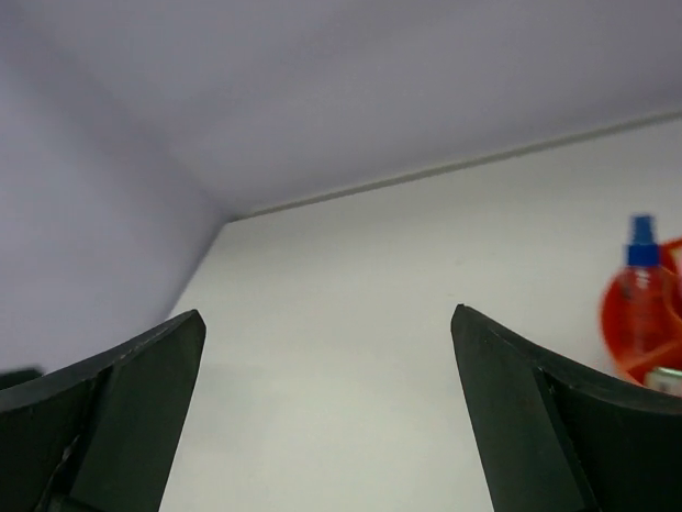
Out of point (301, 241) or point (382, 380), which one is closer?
point (382, 380)

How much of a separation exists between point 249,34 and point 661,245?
61.8 centimetres

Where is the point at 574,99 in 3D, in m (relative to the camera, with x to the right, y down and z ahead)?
(0.317, -0.212, 0.585)

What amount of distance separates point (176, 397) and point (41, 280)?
31.78 inches

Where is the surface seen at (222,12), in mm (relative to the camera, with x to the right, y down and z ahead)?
(-180, -369, 657)

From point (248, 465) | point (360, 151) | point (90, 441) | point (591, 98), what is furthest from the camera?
point (360, 151)

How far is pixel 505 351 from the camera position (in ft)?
0.330

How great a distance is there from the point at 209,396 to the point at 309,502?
264 millimetres

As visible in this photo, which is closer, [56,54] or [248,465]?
[248,465]

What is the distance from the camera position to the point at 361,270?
2.112 ft

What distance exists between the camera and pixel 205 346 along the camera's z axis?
2.440ft

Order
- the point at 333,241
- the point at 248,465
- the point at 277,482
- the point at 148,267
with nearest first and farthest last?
the point at 277,482 < the point at 248,465 < the point at 333,241 < the point at 148,267

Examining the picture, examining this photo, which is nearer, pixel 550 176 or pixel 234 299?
pixel 550 176

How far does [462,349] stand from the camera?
0.447 feet

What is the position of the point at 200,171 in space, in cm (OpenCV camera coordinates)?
(-32.7, -19.5, 101.1)

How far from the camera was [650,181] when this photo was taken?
469 millimetres

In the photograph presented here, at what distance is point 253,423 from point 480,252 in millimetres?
370

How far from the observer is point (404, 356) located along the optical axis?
507mm

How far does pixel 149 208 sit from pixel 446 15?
69.4 centimetres

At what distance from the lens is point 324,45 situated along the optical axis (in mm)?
646

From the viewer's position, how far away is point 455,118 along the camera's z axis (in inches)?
26.49

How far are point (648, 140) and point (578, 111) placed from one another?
116 mm

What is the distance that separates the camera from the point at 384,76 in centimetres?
65.5
